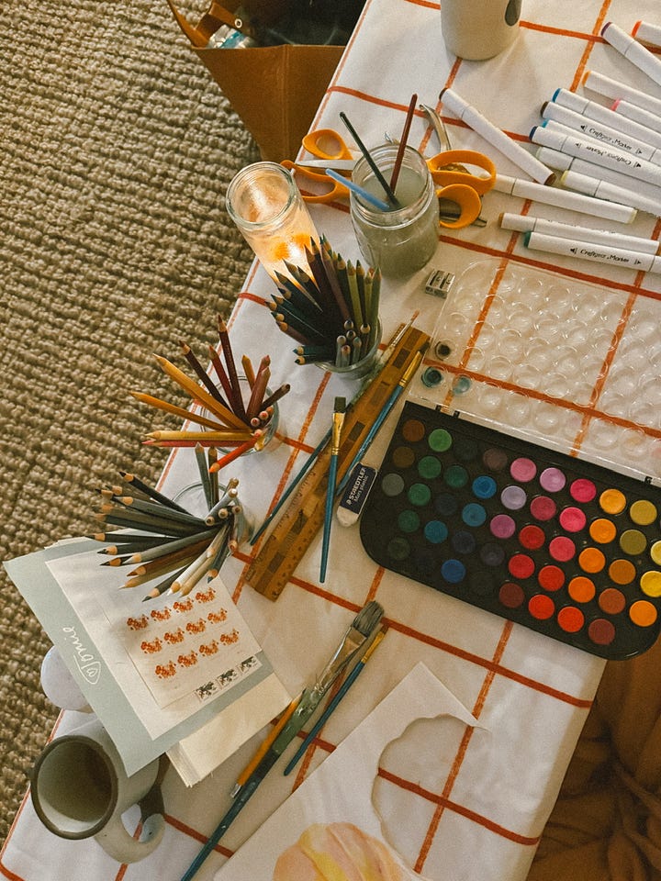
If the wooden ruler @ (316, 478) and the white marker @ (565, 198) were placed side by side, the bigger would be the wooden ruler.
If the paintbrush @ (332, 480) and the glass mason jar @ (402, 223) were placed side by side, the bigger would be the paintbrush.
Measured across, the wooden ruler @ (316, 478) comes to 2.9 cm.
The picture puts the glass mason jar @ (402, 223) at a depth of 103.3 cm.
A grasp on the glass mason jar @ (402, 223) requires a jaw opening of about 8.1 cm.
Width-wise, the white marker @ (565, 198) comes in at 1.7 cm.
